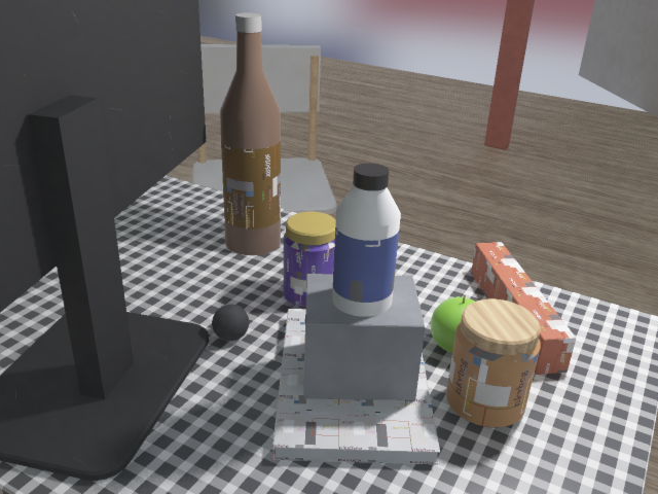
> camera distance: the point at <38, 359> less than the jar located at <492, 362>? Write 1 for yes and 0 for no.
0
> From the camera, how far is the monitor located at <43, 208>? Tell me briefly.
0.527 metres, roughly.
> What distance is the ball located at <230, 322> from the camera at? Tell me briefly.
Roughly 0.693 metres.
> The point at <481, 273> is how far from the camera? Tell me briefly.
Depth: 0.823 metres.
> Estimate how far the monitor located at <43, 208> lies from the ball located at <230, 322> in the physical scene. Tell me briefly.
About 0.235 metres, straight-line.
> depth check: the point at <38, 300> beyond the point at <339, 409>? Write 1 for yes and 0 for no.
1
> Which of the point at <195, 280> and the point at <413, 377> is at the greater distance from the camera? Tell me briefly.
The point at <195, 280> is farther.
